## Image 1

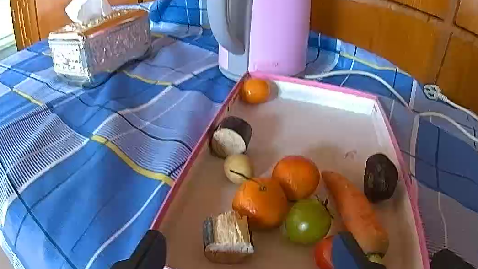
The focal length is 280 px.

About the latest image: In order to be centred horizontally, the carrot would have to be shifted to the left.
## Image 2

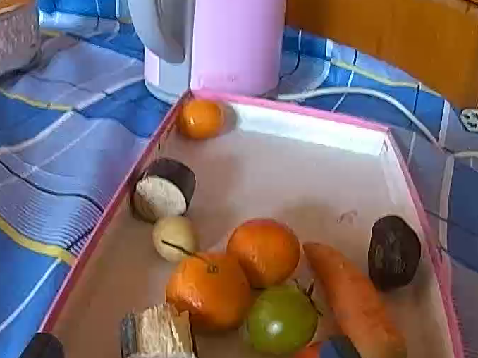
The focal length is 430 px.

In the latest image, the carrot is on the right.
